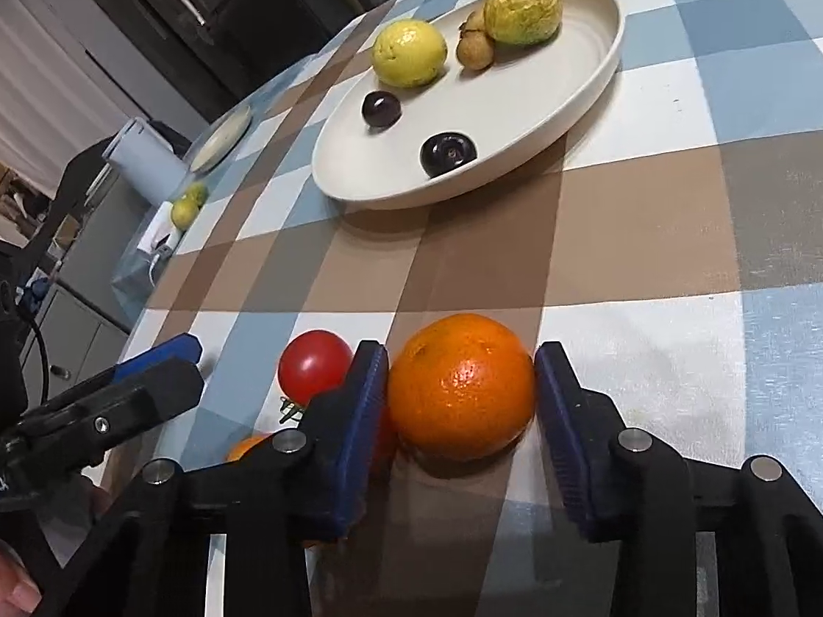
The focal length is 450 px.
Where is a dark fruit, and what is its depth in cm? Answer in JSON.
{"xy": [448, 149], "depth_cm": 19.9}
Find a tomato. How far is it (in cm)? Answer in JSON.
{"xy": [313, 365], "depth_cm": 15.6}
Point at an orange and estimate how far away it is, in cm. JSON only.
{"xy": [460, 398], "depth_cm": 10.8}
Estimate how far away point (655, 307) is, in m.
0.13
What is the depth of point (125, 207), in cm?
107.8
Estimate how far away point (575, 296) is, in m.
0.15
